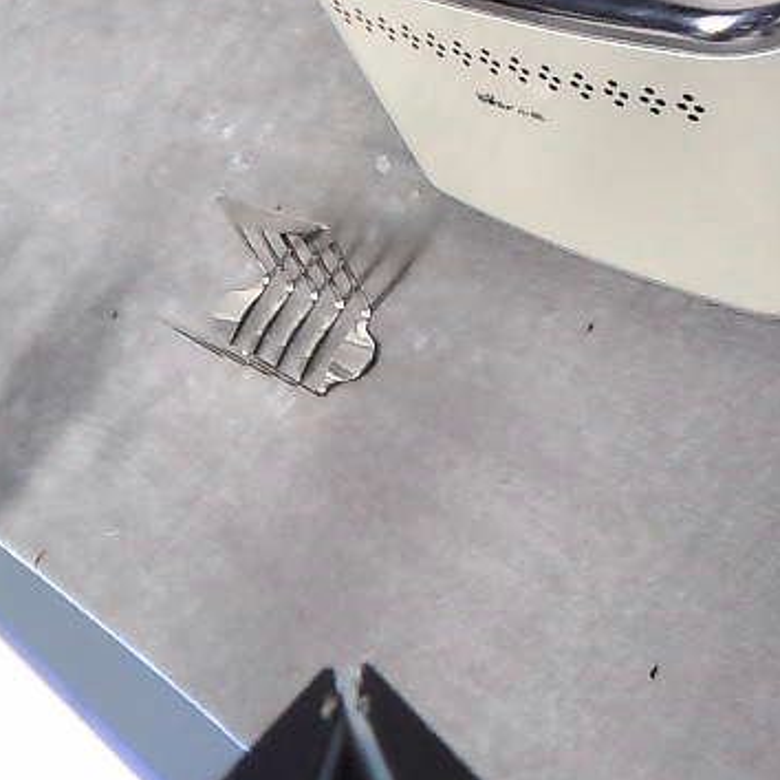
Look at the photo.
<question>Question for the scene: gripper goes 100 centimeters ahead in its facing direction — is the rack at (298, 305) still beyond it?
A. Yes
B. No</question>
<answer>B. No</answer>
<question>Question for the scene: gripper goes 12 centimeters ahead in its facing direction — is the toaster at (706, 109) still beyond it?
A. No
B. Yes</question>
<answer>B. Yes</answer>
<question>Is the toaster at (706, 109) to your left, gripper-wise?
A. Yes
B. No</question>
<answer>B. No</answer>
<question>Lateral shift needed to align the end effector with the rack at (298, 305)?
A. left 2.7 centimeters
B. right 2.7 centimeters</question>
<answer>A. left 2.7 centimeters</answer>
